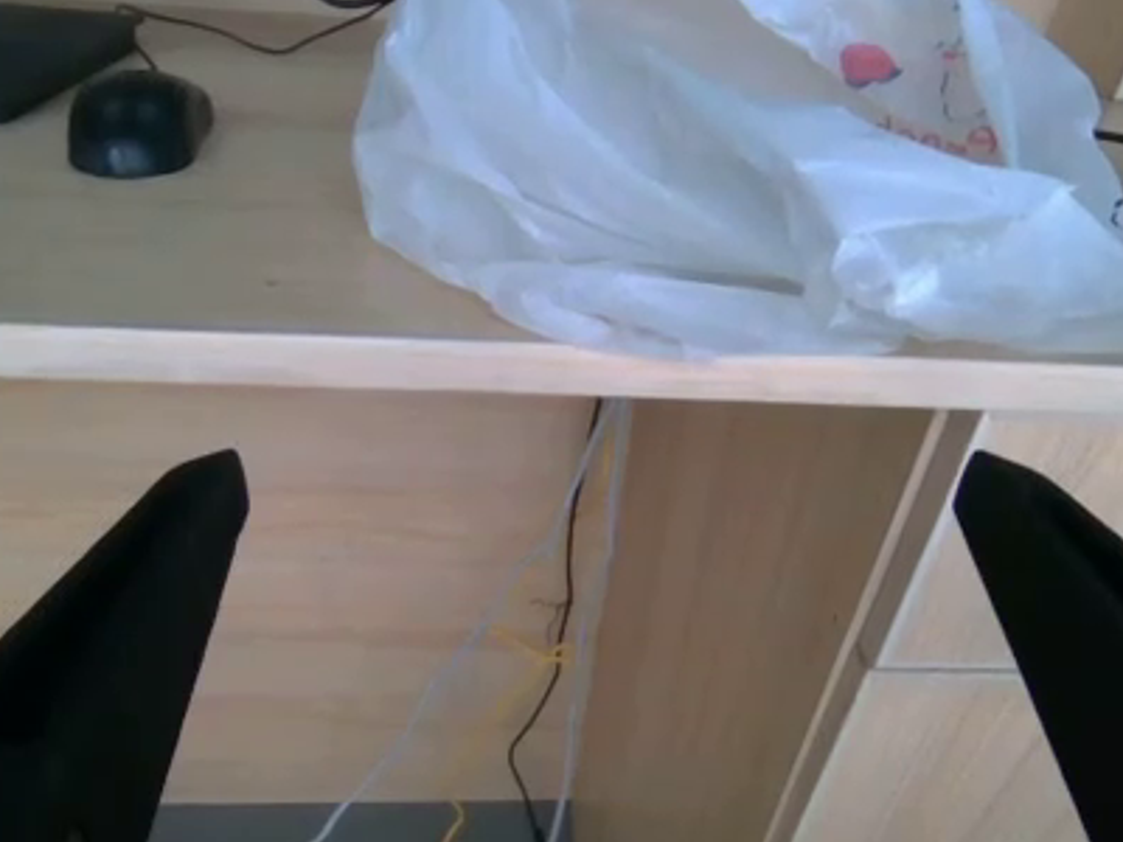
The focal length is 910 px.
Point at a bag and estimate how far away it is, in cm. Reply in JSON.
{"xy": [736, 150], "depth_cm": 23.0}
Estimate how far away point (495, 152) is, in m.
0.303
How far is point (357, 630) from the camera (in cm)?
101.1
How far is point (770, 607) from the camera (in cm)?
51.4
